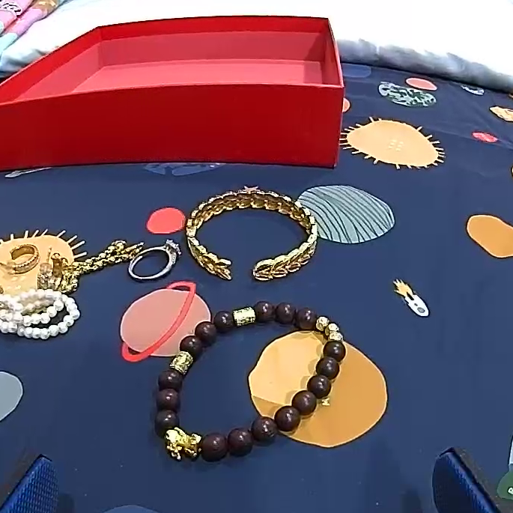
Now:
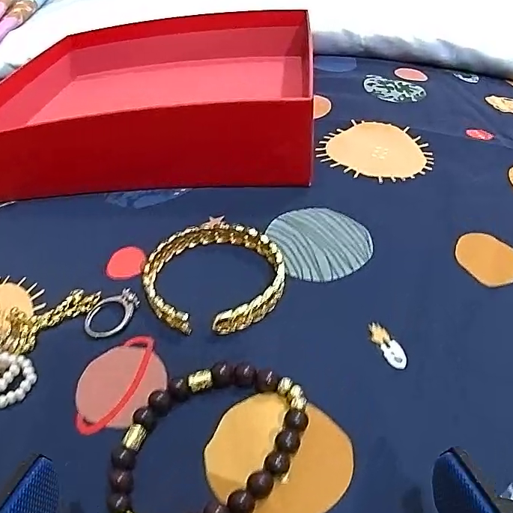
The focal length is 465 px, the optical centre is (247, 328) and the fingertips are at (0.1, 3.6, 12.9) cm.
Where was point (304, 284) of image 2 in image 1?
[333, 244]
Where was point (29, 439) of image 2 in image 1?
[71, 369]
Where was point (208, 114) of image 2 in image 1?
[243, 94]
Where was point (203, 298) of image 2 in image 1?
[242, 250]
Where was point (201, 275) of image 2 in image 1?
[239, 232]
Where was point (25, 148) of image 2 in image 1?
[64, 117]
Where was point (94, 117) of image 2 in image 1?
[137, 89]
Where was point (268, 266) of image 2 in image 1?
[300, 229]
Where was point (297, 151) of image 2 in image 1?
[324, 136]
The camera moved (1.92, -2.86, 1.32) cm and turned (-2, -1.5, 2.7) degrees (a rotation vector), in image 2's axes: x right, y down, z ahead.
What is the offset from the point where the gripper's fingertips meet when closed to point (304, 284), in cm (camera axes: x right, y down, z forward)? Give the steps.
In image 1: (333, 244)
Lens distortion: small
With the camera's turn undone = (333, 244) rotated by (2, 1.5, -2.7) degrees = (342, 222)
Disparity in y = 222 - 284 = -62 px
Pixels from centre = 222 - 328 = -106 px
Depth = (focal length · move down - pixels from centre · move ahead) / disparity = (465 · (-2.86) - (-106) · 1.32) / (-62) = (-1329.9 - (-139.92)) / (-62) = -1189.98 / (-62) = 19.2 cm
Right of the camera = (x - centre x) · depth / focal length = (304 - 247) · 19.2 / 465 = 2.4 cm
Down from the camera = (y - centre y) · depth / focal length = (284 - 328) · 19.2 / 465 = -1.8 cm
Offset = (right, down, depth) - fingertips = (2.4, -1.8, 19.2) - (0.1, 3.6, 12.9) = (2.3, -5.4, 6.3) cm
Would closing now pinch that exact spot? no
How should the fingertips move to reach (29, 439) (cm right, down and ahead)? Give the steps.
In image 1: (71, 369)
Lens distortion: too large to triangulate
Depth by eye ≈ 15.2 cm
Right of the camera ≈ -7.9 cm
Down from the camera ≈ 4.0 cm
Offset = (right, down, depth) - fingertips = (-7.9, 4.0, 15.2) - (0.1, 3.6, 12.9) = (-8.0, 0.4, 2.3) cm
Would closing now pinch that exact spot? no
